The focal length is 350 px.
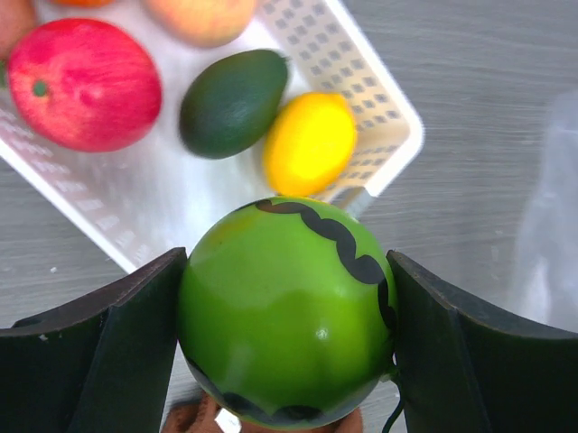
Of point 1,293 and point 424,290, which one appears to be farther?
point 1,293

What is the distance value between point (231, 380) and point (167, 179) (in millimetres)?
207

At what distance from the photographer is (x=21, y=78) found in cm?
18.8

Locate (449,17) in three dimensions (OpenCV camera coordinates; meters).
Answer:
(0.165, -0.207, 0.361)

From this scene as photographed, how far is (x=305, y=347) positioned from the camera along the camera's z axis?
95 mm

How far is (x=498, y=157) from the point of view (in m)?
0.393

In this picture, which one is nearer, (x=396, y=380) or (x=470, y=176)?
(x=396, y=380)

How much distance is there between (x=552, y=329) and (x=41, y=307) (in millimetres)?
299

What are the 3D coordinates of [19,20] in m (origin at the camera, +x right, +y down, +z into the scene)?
(-0.156, -0.114, 0.202)

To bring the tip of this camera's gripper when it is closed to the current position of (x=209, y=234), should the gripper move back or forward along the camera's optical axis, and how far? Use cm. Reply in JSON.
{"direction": "back", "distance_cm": 2.9}

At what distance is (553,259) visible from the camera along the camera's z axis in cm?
43.1

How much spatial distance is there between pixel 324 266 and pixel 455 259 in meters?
0.326

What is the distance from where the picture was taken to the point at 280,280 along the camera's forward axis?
0.324 ft

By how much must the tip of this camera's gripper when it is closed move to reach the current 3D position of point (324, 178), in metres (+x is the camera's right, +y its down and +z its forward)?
(0.028, -0.046, 0.113)

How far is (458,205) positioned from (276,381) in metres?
0.341

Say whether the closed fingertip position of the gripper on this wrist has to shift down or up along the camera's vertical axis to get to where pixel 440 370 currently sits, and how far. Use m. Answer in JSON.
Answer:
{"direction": "down", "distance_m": 0.023}

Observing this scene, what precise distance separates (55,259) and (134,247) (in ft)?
0.257

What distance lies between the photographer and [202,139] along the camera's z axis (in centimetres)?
23.7

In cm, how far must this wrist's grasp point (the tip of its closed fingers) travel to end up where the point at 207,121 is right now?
12.9

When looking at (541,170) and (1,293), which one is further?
(541,170)

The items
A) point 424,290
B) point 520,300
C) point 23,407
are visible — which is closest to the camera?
point 23,407

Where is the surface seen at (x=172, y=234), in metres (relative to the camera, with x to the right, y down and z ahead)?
(-0.092, 0.013, 0.279)

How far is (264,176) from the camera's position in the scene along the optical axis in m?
0.301

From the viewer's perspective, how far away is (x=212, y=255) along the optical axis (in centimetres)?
11.0

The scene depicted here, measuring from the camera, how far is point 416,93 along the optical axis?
1.156 ft

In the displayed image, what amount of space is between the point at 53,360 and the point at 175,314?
6.9cm

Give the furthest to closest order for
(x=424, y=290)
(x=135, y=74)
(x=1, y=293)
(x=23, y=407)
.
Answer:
(x=1, y=293) > (x=135, y=74) > (x=424, y=290) > (x=23, y=407)
